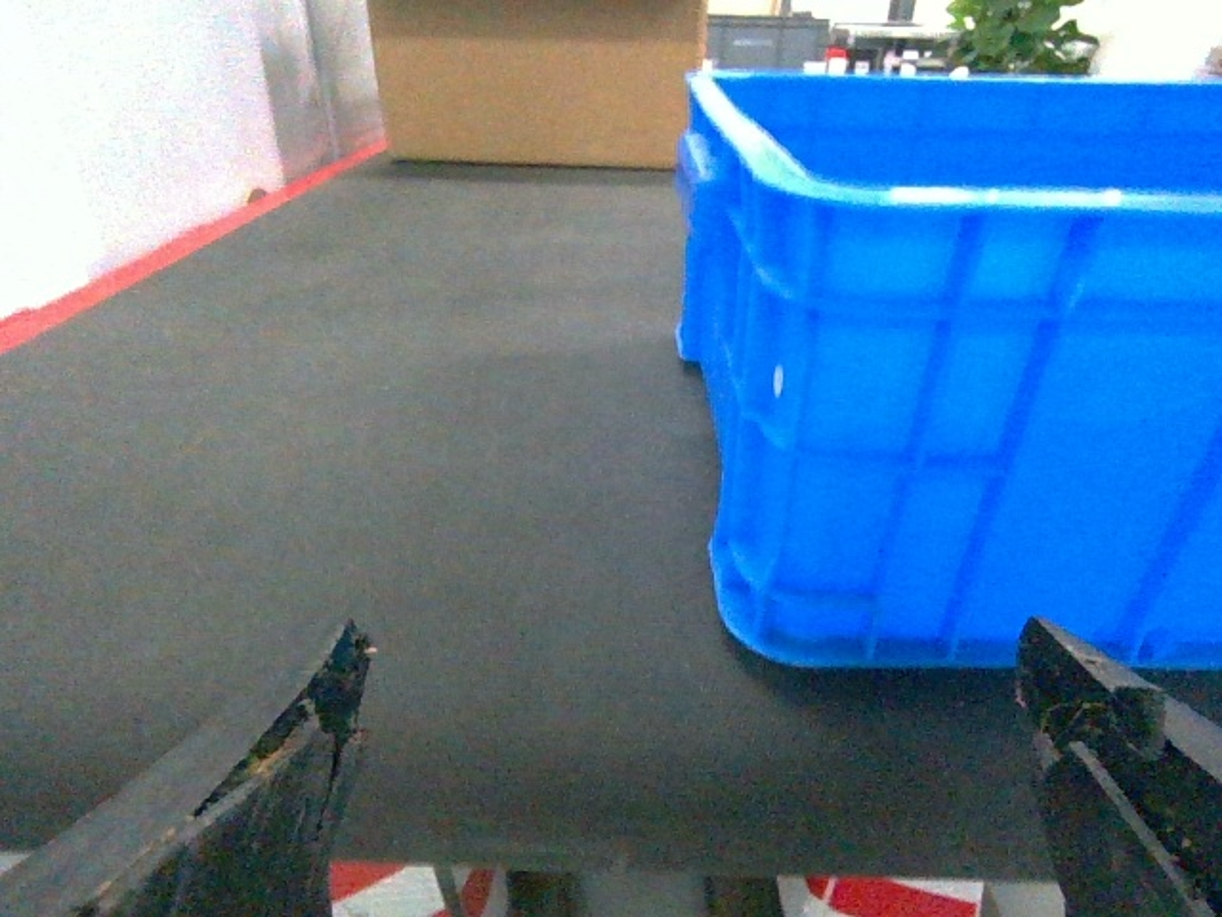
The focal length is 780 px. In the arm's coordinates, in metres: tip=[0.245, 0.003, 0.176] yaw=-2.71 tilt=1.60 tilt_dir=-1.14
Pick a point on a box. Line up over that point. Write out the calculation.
Box: at (951, 323)
Where the gripper would land: below the picture
Gap right in the picture ~ 0.078 m
Gap up in the picture ~ 0.126 m
Picture right, in the arm's axes = (cos(yaw), sin(yaw)) = (cos(-2.71), sin(-2.71)) = (-0.908, -0.418)
Picture up, in the arm's axes = (-sin(yaw), cos(yaw)) = (0.418, -0.908)
Move = gap right * picture right + gap up * picture up = 0.078 * (-0.908, -0.418) + 0.126 * (0.418, -0.908) = (-0.018, -0.147) m
Target = tip + move = (0.245, 0.003) + (-0.018, -0.147) = (0.227, -0.144) m
Length of the move = sqrt((-0.018)**2 + (-0.147)**2) = 0.148 m
Lined up to begin with (within 0.02 m)? 0.148 >= 0.02, so no
